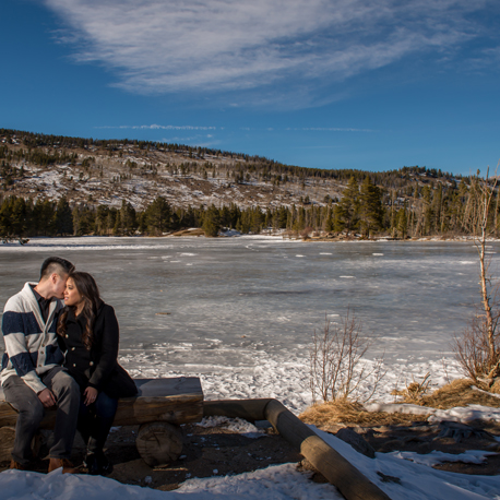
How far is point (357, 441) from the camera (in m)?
3.701
